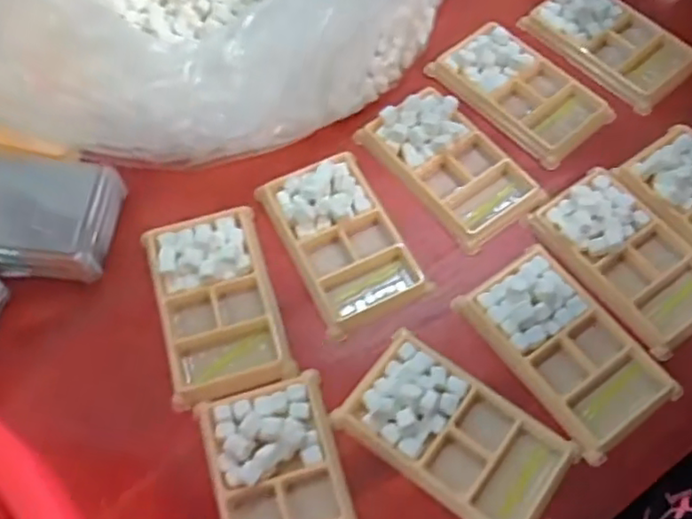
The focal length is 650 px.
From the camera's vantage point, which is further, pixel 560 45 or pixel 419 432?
pixel 560 45

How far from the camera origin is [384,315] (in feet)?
1.473

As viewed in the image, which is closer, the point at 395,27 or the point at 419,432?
the point at 419,432

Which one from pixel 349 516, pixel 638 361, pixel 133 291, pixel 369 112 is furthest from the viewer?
pixel 369 112

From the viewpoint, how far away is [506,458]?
1.284 feet

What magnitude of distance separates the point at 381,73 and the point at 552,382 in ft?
0.939

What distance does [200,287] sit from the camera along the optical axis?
45.2 cm

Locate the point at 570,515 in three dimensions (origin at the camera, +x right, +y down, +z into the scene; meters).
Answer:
(0.134, 0.153, 0.376)

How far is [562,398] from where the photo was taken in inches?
15.88

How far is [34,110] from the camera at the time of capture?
443 mm

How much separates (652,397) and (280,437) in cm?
23.6

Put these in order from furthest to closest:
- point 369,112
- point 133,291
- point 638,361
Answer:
point 369,112, point 133,291, point 638,361

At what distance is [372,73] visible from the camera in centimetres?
54.8

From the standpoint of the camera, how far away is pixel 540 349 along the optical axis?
16.56 inches

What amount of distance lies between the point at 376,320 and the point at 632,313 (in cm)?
17.3

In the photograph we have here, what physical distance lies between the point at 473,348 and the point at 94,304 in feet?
0.885

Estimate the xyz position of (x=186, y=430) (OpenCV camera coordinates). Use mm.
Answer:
(-101, 109, 416)

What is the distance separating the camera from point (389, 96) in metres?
0.549

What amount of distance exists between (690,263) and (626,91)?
0.531 feet

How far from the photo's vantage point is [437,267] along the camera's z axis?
46.0 cm

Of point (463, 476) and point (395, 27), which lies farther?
point (395, 27)

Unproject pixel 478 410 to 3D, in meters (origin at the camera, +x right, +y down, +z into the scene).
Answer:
(0.084, 0.096, 0.406)

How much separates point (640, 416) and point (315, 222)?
0.253m
